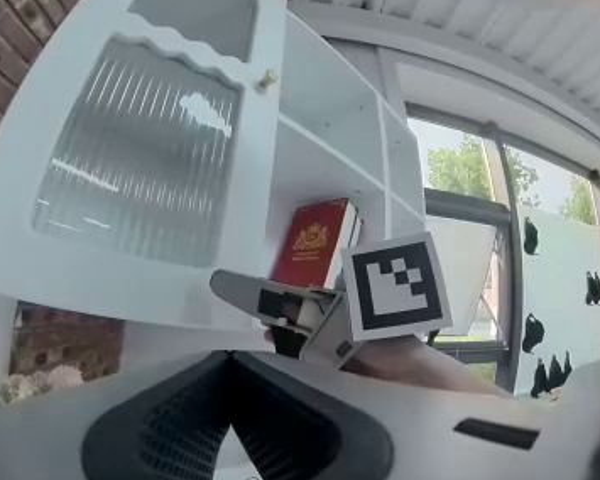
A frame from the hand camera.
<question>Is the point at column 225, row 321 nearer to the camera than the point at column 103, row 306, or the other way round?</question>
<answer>the point at column 103, row 306</answer>
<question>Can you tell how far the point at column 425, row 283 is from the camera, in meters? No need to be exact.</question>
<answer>0.16 meters</answer>
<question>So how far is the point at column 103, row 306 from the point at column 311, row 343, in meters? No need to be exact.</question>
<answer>0.18 meters</answer>
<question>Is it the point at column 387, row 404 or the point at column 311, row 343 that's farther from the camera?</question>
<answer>the point at column 311, row 343</answer>
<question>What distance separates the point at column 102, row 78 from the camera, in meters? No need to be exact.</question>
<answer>0.19 meters</answer>
